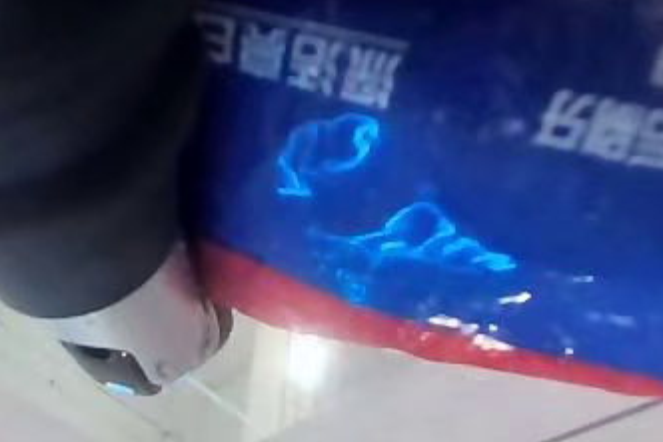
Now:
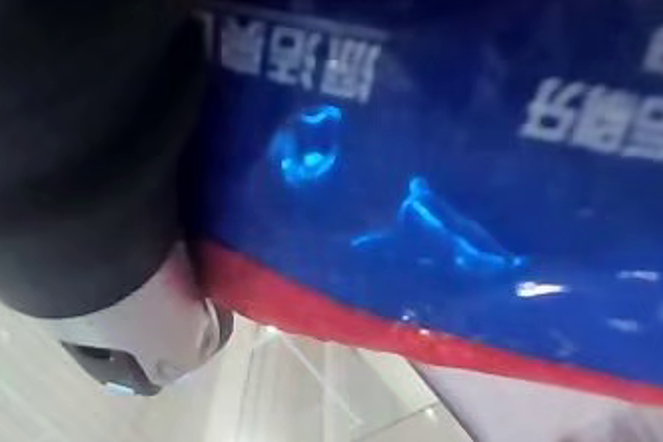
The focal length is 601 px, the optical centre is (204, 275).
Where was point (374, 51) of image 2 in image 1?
moved
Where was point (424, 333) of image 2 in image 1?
on the gripper
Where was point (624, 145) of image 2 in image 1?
moved
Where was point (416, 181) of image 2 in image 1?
moved
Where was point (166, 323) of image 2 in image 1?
on the gripper
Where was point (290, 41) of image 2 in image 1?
moved
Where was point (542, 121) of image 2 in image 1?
moved
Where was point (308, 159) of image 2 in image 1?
moved
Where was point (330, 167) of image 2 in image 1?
moved
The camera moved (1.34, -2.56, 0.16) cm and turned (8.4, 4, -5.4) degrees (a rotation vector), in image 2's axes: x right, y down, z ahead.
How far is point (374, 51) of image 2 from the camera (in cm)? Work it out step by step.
In image 1: it moved, so can't triangulate
Estimated depth ≈ 7.3 cm
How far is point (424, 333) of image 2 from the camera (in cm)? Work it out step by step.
In image 1: it moves with the camera, so can't triangulate
Estimated depth ≈ 9.0 cm
